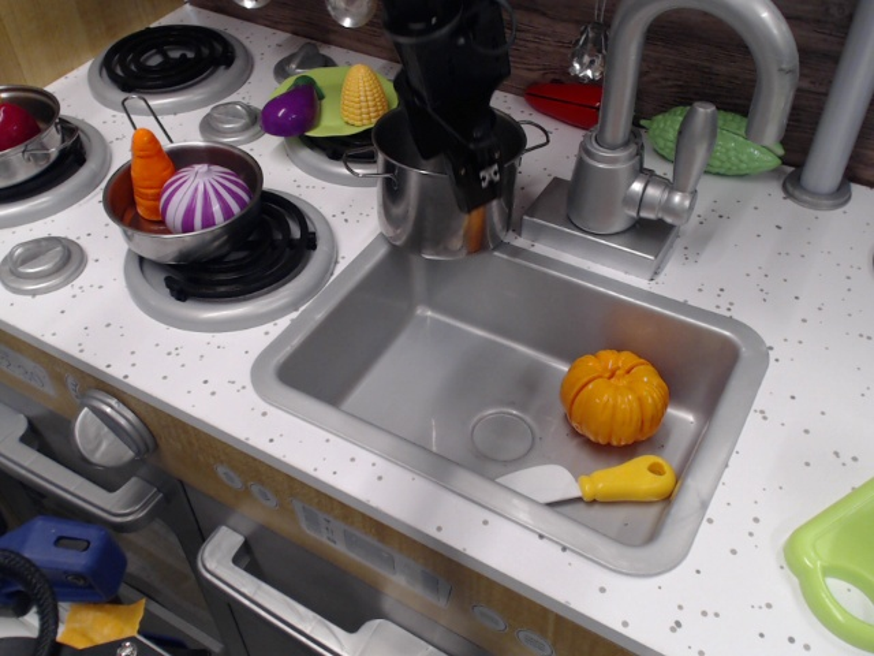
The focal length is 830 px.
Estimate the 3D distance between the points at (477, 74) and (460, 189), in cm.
5.9
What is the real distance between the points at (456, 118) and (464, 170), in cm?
2.6
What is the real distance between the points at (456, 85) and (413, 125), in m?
0.07
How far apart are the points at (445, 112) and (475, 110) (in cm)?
1.6
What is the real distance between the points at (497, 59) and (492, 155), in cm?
4.7
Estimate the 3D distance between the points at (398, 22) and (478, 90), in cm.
5.9
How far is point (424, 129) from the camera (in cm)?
49.2
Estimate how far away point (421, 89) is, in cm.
42.9
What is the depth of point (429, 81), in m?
0.41
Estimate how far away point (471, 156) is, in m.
0.42
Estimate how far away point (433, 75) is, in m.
0.41
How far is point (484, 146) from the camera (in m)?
0.41
